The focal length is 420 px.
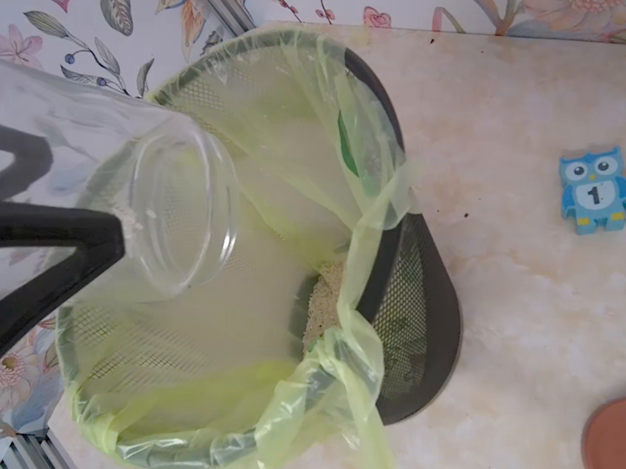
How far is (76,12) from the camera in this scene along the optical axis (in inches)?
23.22

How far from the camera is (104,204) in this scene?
0.478 feet

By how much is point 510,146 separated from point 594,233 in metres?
0.118

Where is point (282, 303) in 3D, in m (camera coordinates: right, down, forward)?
(-0.030, 0.064, 0.411)

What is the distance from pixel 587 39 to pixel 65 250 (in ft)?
1.667

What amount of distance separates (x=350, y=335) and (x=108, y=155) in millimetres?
105

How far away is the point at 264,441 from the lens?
163mm

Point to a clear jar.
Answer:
(149, 211)

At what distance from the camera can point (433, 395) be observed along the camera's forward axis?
373 millimetres

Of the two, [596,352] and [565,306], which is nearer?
[596,352]

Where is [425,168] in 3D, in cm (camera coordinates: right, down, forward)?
(12.8, -6.9, 48.4)

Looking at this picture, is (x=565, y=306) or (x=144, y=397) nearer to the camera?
(x=144, y=397)

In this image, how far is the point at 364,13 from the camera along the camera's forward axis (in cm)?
58.1

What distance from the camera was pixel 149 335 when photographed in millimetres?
292

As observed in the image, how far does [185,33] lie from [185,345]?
0.554m

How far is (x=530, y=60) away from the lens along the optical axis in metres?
0.466

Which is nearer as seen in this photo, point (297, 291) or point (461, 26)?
point (297, 291)

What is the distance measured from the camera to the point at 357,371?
15.8 centimetres

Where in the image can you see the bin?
(418, 323)
